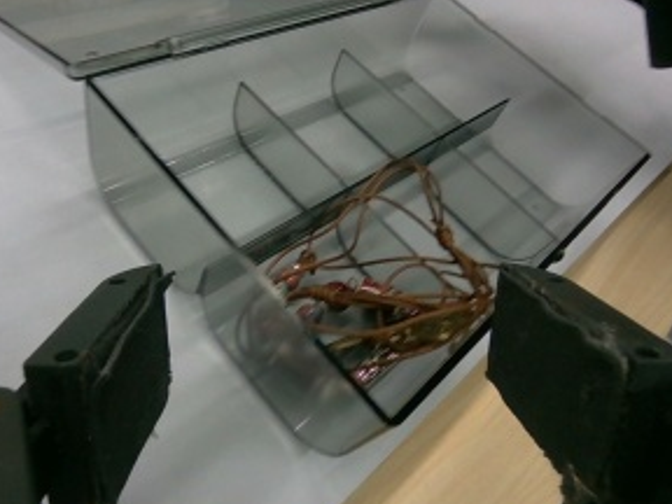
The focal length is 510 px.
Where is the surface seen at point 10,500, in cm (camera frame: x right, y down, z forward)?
(-3.1, 2.4, 4.5)

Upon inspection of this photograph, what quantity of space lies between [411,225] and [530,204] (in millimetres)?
72

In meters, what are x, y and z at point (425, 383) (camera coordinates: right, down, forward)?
(0.020, 0.030, 0.117)

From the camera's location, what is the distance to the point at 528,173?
0.844ft

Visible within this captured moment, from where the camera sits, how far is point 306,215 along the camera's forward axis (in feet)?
0.534

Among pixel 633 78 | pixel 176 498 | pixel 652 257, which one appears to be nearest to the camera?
pixel 176 498

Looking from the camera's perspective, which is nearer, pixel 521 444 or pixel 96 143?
pixel 96 143

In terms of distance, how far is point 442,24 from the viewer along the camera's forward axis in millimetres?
250

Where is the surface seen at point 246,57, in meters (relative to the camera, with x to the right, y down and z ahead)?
(-0.032, -0.069, 0.178)

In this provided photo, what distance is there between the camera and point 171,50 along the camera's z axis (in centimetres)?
15.3

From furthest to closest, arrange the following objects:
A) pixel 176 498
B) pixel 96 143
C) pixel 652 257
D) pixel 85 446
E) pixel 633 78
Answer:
pixel 633 78 > pixel 652 257 > pixel 96 143 > pixel 176 498 > pixel 85 446

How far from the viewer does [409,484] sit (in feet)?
0.563

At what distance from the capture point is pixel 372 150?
0.232 m

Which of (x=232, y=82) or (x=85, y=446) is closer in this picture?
(x=85, y=446)

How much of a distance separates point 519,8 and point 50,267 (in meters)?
0.379

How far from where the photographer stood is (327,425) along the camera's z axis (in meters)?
0.127

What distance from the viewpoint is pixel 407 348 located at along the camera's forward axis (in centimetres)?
14.8

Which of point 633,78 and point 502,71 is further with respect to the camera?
point 633,78

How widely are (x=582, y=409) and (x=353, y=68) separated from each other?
0.184 meters

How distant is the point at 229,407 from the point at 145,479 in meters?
0.029

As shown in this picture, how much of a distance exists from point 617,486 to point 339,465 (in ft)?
0.296

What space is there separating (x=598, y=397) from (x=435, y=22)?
223 millimetres

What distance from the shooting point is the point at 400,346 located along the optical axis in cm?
14.8
